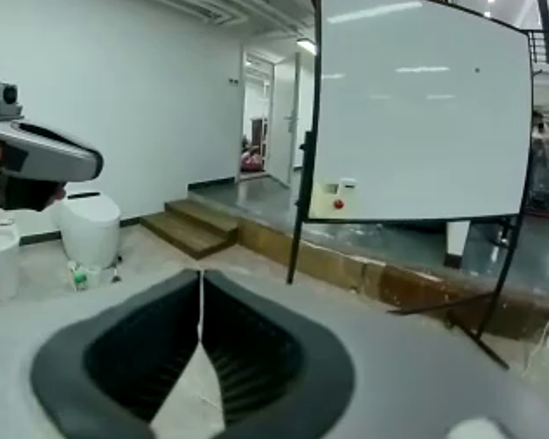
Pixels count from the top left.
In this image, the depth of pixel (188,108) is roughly 2.80 m.
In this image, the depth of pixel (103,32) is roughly 1.66 m.
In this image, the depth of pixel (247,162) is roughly 4.69 m.
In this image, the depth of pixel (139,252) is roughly 2.20 m.
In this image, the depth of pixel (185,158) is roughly 3.00 m.
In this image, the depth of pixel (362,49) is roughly 0.82 m.
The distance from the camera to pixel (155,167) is 2.68 m.
